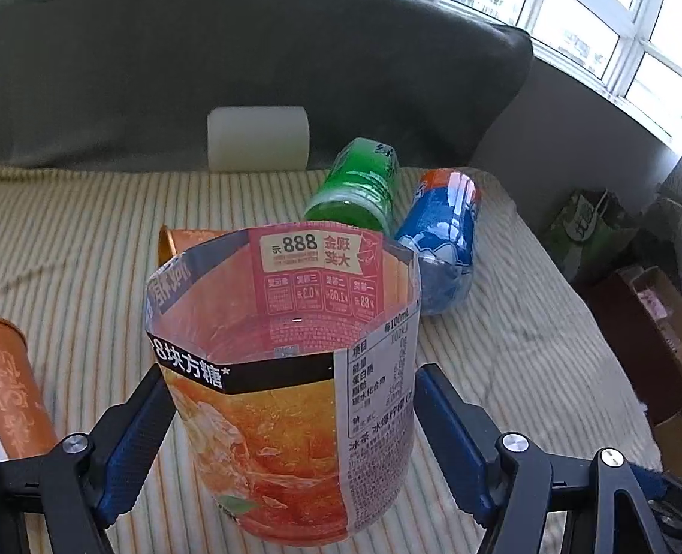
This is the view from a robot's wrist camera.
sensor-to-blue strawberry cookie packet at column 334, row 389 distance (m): Not found.
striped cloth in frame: Yes.
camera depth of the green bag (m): 0.567
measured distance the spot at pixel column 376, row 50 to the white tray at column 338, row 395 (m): No white tray in this image.
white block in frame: Yes.
